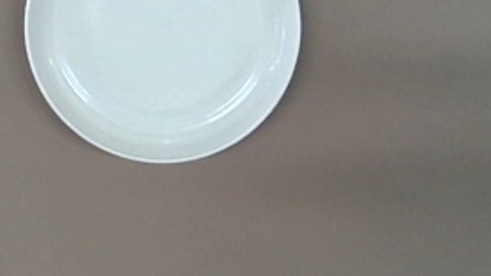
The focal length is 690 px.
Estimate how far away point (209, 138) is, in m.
0.522
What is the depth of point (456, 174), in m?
0.536
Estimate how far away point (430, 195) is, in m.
0.541
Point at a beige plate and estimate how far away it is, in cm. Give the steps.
Position in the image: (163, 23)
Edges: (23, 27), (301, 27)
Size in the image = 301 - 23 = 278 px
Actual size: about 20.0 cm
Distance from the camera = focal length * actual size / size in the image = 690 * 20.0 / 278 = 49.6 cm
